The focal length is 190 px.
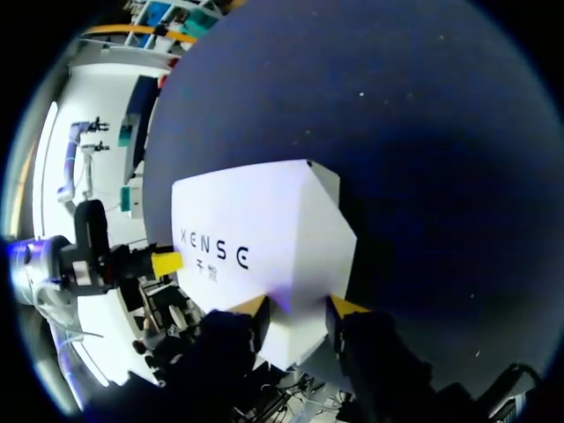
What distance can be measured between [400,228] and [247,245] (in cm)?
10.0

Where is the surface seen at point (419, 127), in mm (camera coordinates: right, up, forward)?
(82, 64, 88)

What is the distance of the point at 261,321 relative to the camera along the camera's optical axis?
0.087 metres

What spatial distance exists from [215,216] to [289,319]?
0.096 meters

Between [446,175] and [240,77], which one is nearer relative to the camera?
[446,175]

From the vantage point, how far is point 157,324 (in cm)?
112.2

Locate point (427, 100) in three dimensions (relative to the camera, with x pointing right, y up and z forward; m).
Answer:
(0.091, 0.085, 0.079)

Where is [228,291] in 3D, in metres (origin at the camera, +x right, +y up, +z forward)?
(-0.051, -0.051, 0.131)

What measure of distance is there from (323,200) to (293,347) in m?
0.102

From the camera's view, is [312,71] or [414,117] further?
[312,71]

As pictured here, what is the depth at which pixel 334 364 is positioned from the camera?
145 millimetres

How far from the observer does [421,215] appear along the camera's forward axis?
96 millimetres

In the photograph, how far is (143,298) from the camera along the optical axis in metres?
1.180

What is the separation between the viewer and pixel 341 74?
0.359 ft

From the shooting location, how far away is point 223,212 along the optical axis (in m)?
0.133

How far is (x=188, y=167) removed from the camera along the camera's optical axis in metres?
0.256

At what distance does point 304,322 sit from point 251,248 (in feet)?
0.191

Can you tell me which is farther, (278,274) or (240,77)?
(240,77)

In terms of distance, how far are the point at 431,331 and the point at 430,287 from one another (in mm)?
39

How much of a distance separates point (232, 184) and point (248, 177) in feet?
0.058

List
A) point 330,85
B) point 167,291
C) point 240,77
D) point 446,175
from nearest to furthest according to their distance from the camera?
point 446,175 < point 330,85 < point 240,77 < point 167,291

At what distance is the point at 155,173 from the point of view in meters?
0.392

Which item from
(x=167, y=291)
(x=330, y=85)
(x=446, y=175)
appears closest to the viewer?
(x=446, y=175)
